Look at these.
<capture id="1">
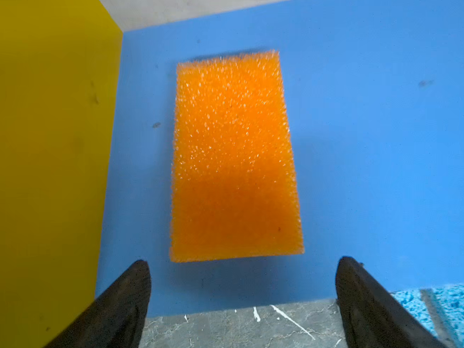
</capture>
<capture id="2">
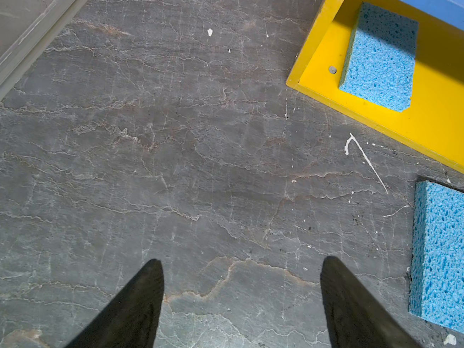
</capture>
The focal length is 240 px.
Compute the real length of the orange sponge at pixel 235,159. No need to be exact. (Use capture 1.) About 116 mm.
